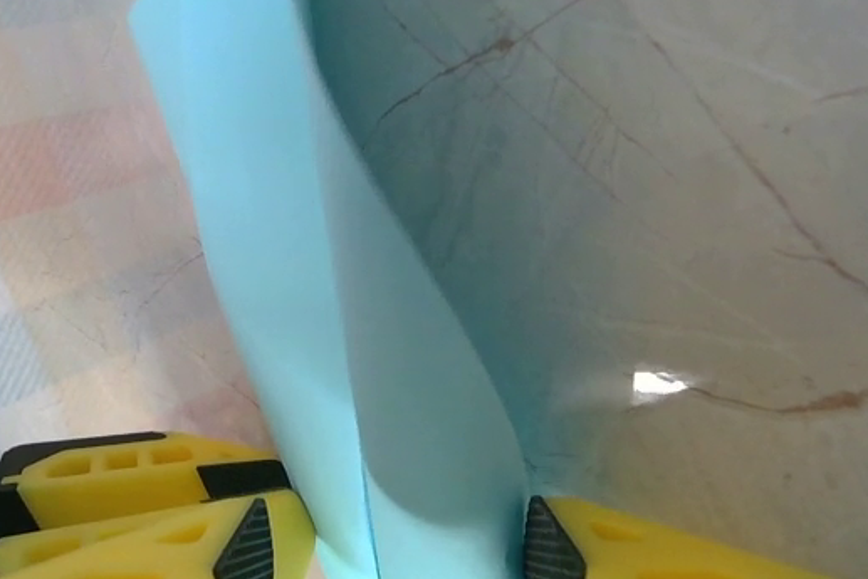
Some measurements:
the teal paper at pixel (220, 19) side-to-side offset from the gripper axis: 2.9 cm to the left.
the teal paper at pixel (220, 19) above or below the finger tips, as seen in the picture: Above.
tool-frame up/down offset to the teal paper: 6.4 cm up.
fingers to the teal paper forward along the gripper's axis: 4.8 cm.
